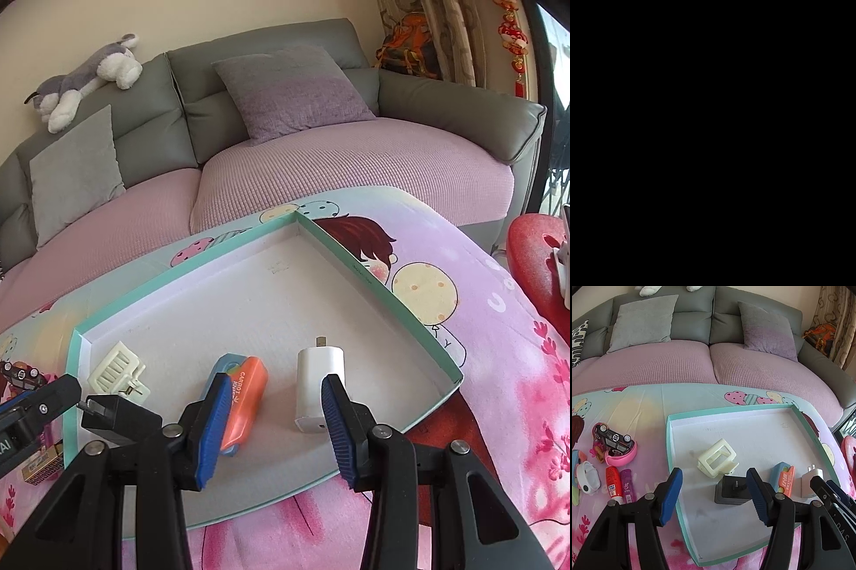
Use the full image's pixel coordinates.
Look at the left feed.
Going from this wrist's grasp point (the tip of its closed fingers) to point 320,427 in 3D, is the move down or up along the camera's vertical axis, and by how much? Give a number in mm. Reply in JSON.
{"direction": "down", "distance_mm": 33}

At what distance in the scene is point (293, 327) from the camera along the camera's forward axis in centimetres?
21.3

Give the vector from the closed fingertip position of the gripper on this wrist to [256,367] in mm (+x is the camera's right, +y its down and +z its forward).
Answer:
(-14, 6, 46)

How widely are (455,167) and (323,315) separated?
1.649 ft

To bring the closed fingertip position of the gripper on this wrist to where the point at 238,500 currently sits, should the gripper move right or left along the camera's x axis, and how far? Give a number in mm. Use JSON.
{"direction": "left", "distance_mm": 24}

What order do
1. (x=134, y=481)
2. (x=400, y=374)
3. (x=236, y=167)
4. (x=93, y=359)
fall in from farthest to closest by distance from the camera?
(x=236, y=167), (x=93, y=359), (x=400, y=374), (x=134, y=481)

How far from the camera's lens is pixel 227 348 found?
0.694 feet

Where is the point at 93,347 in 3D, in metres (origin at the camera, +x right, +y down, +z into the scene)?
(-0.221, 0.067, 0.249)

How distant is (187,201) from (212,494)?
0.59 m

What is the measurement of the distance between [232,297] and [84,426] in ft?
0.57

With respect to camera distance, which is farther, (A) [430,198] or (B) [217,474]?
(A) [430,198]

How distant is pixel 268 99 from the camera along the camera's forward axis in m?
0.65

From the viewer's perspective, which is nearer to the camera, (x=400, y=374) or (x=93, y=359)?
(x=400, y=374)

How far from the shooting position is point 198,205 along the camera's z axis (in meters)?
0.52

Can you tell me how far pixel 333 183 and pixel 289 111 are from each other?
0.40 metres

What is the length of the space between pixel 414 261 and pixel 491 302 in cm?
8.3

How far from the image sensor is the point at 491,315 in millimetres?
172

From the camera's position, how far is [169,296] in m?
0.27

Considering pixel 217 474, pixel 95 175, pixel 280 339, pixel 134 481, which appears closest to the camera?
pixel 134 481

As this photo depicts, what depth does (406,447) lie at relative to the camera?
0.212 ft

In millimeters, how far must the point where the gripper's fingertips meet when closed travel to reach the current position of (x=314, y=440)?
58

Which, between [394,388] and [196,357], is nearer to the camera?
[394,388]

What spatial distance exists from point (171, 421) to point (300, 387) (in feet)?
0.37

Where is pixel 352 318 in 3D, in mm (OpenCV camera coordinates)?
(53, 26, 206)

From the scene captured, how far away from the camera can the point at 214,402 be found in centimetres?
9.2

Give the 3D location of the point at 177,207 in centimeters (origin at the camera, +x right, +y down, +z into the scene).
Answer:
(-22.9, -17.2, 53.6)

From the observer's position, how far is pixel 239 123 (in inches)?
29.74
